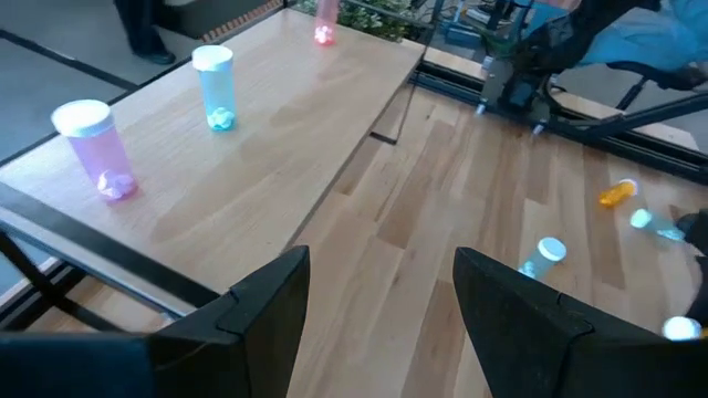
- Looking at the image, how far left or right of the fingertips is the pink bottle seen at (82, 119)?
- 15.9 cm to the left
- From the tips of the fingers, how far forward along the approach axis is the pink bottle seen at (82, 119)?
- 9.8 cm
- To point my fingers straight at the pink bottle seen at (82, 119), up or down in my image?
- up
